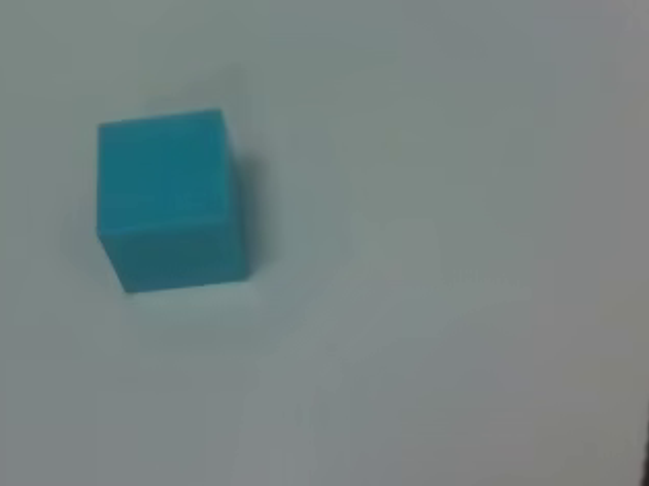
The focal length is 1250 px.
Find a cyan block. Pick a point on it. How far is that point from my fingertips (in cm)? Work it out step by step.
Where the fingertips would meet: at (168, 408), depth ≈ 12.0 cm
Cyan block: at (167, 188), depth ≈ 37.4 cm
Forward = object depth - fingertip depth = 37.4 - 12.0 = 25.4 cm
Right of the fingertips ≈ 0.5 cm
Down from the fingertips ≈ -0.2 cm
Straight-line distance = √(forward² + right² + down²) = √(25.4² + 0.5² + (-0.2)²) = 25.4 cm
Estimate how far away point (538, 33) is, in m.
0.431
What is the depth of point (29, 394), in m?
0.389
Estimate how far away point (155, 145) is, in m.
0.384
